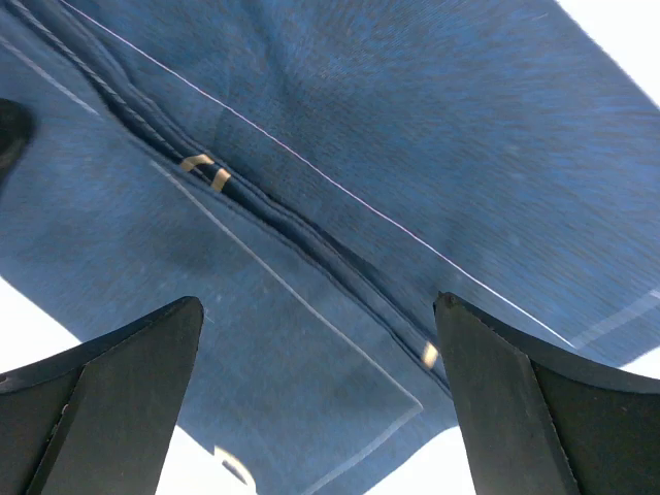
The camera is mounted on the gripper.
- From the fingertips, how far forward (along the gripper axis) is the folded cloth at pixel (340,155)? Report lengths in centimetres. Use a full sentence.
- To be level with the folded cloth at pixel (340,155), the gripper must still advance 4.2 cm.
